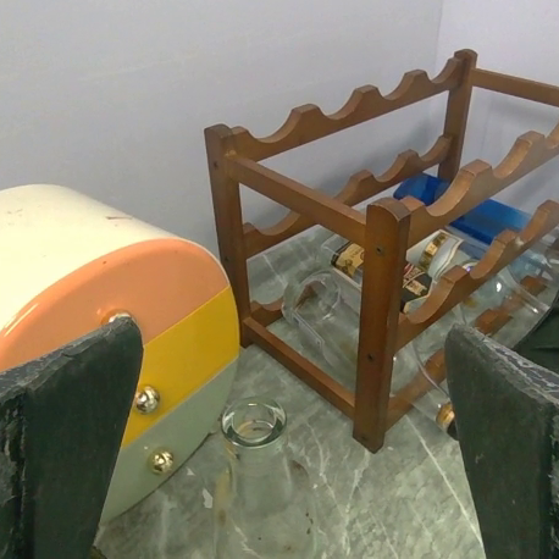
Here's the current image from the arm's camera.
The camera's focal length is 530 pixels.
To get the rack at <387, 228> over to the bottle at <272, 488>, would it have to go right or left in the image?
left

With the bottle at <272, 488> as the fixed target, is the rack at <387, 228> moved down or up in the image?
down

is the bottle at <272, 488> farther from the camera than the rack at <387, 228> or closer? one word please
closer

